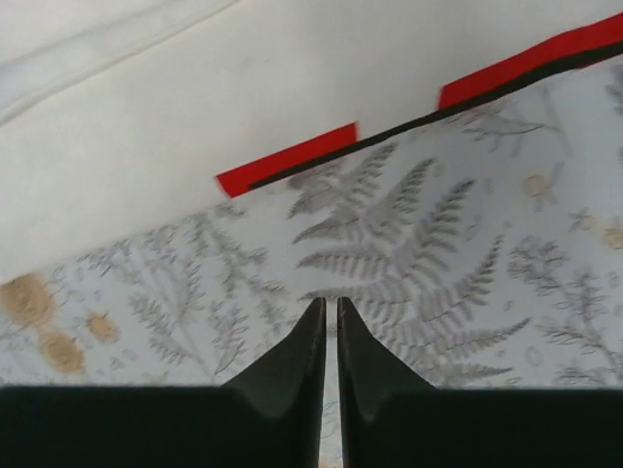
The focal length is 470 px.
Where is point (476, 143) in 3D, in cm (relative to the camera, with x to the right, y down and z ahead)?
(7.1, -3.9, 19.9)

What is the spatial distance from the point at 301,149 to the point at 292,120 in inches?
0.53

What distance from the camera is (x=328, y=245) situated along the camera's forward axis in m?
0.229

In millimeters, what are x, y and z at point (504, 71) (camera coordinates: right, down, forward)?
(79, -66, 189)

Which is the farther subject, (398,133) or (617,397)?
(398,133)

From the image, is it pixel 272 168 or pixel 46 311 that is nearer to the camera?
pixel 272 168

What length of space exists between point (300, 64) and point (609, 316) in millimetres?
179

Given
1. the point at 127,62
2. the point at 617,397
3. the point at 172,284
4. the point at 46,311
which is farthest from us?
the point at 46,311

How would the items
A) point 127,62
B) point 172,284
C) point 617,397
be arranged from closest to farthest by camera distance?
1. point 617,397
2. point 127,62
3. point 172,284

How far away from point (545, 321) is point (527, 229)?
46mm

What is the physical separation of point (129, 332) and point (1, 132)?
0.416 ft

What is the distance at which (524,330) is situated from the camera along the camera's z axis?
0.216m

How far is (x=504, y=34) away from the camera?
18.5cm

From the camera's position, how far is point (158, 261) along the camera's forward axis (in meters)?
0.256

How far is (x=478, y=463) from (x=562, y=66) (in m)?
0.195

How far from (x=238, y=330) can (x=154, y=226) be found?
7.1 centimetres

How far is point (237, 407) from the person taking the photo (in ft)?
0.143

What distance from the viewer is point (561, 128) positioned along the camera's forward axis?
0.189 meters

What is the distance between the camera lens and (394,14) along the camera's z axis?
0.634ft

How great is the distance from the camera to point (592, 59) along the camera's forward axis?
0.179 metres

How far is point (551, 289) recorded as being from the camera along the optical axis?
20.8 centimetres

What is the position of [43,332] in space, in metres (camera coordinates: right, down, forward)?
(-0.163, 0.060, 0.291)

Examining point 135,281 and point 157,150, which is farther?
point 135,281
